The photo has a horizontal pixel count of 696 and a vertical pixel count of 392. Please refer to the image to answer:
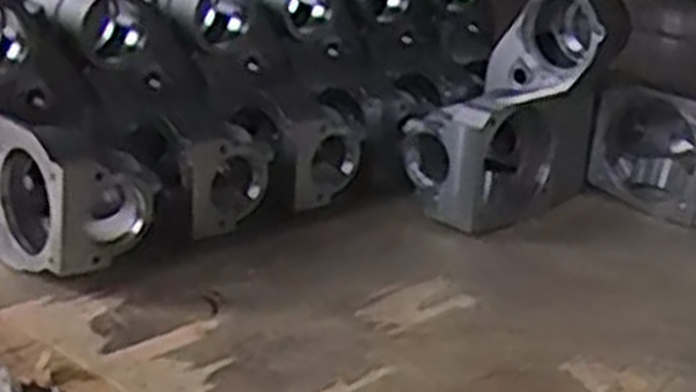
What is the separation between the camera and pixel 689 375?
1.088 meters

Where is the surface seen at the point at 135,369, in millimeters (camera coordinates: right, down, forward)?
(-211, 172, 1055)

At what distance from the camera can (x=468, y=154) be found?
4.421ft

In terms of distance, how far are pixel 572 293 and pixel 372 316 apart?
26.5 cm

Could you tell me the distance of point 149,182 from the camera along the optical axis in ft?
3.936

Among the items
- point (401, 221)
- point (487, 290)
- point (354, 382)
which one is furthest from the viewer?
point (401, 221)

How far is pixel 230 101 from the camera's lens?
4.851 feet

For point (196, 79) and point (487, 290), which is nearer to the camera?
point (487, 290)

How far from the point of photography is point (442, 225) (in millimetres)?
1432

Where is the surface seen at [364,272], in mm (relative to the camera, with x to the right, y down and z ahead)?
(21, 95, 1299)

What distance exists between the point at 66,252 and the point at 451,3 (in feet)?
2.699

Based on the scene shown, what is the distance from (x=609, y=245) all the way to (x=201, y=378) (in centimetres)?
63.8

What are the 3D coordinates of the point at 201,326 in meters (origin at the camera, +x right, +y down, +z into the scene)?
(-0.158, 0.142, 1.144)

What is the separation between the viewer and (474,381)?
3.515 ft

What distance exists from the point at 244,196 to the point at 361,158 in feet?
0.649

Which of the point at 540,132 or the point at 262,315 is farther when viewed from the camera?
the point at 540,132

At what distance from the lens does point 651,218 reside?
154.0 centimetres

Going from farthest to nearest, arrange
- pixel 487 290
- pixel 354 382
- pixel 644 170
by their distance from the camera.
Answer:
1. pixel 644 170
2. pixel 487 290
3. pixel 354 382

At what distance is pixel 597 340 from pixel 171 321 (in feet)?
1.545

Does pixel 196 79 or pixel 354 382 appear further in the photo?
pixel 196 79

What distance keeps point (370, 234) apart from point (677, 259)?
1.363ft

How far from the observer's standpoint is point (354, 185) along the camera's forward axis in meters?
1.471

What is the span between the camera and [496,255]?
1.392 m
